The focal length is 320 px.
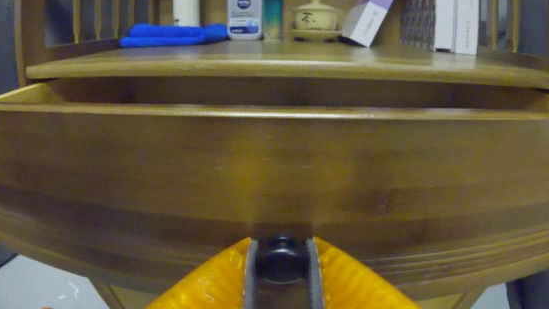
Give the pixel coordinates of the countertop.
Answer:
(298,64)

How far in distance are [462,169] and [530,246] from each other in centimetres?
10.6

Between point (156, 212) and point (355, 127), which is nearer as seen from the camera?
point (355, 127)

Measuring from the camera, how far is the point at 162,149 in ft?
0.434

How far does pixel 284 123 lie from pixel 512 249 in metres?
0.169

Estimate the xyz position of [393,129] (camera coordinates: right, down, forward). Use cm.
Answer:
(4.7, -1.1, 12.2)

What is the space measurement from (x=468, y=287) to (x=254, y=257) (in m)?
0.147

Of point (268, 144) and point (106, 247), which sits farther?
point (106, 247)

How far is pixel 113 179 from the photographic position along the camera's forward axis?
0.464ft

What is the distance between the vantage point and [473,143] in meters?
0.122

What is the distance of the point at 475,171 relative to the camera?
128 millimetres

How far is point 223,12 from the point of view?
57.4cm

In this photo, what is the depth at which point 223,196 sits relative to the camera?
14.0cm

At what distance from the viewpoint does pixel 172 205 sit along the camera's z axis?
0.474 feet

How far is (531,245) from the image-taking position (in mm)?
150

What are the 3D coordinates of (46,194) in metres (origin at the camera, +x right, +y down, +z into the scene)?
(-0.133, 0.032, 0.152)

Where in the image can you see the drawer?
[289,178]

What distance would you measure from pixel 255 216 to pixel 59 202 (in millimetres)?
115

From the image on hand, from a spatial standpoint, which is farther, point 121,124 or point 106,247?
point 106,247
